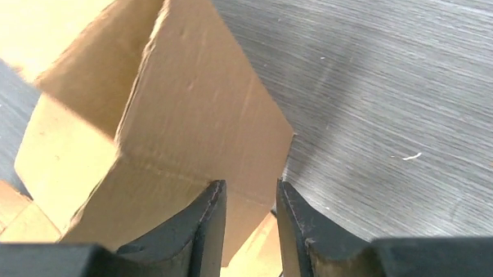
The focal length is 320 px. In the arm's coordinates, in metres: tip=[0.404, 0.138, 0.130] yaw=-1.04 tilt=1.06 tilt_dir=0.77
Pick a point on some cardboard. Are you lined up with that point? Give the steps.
Cardboard: at (154, 109)
Spot straight below the gripper: (307, 187)
Error right in the image ≈ -0.013 m
Error up in the image ≈ 0.025 m
Image right, in the arm's axes = (cos(yaw), sin(yaw)) = (cos(-1.04), sin(-1.04)) = (0.506, -0.862)
Image up, in the arm's axes = (-sin(yaw), cos(yaw)) = (0.862, 0.506)
Move = error right × image right + error up × image up = -0.013 × (0.506, -0.862) + 0.025 × (0.862, 0.506) = (0.015, 0.024) m
Target = tip + move = (0.404, 0.138) + (0.015, 0.024) = (0.419, 0.162) m
Distance to move = √(0.015² + 0.024²) = 0.028 m
Lined up (within 0.02 m)? 0.028 ≥ 0.02, so no
